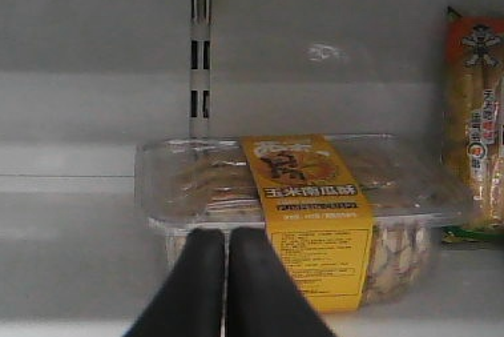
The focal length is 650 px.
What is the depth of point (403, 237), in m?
0.452
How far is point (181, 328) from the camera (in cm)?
8.2
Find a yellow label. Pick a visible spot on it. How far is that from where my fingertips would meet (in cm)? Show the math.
Where the fingertips would meet: pixel (229, 277), depth ≈ 12.0 cm
Yellow label: pixel (302, 205), depth ≈ 44.3 cm
Forward = object depth - fingertip depth = 44.3 - 12.0 = 32.3 cm
Right of the fingertips ≈ 5.0 cm
Down from the fingertips ≈ 3.2 cm
Distance = √(forward² + right² + down²) = √(32.3² + 5.0² + 3.2²) = 32.8 cm
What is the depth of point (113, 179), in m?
0.662
